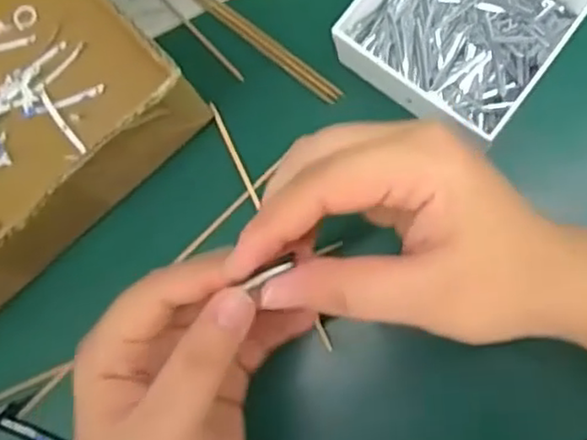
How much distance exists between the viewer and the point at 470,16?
0.35 metres

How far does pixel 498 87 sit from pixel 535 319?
14.7 cm

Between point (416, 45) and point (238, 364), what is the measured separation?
0.18m

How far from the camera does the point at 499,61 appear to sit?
342mm

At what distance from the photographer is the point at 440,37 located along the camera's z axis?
35.1 centimetres

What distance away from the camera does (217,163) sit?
37.4cm

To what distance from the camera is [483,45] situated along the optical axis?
1.133ft

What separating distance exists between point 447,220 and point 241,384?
0.437 ft

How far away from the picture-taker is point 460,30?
0.35 metres

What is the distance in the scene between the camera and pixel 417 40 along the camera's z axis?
35.2 cm

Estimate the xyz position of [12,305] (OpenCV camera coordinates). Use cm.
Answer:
(-14.2, 4.1, 38.3)

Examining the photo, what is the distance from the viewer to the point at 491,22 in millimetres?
345

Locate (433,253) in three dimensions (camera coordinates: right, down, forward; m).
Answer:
(0.046, 0.011, 0.219)

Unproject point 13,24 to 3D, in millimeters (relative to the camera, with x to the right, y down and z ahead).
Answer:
(-154, -110, 393)

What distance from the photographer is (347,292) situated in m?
0.22

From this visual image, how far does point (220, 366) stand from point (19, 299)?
0.587 ft

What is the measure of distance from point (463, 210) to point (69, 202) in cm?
20.1
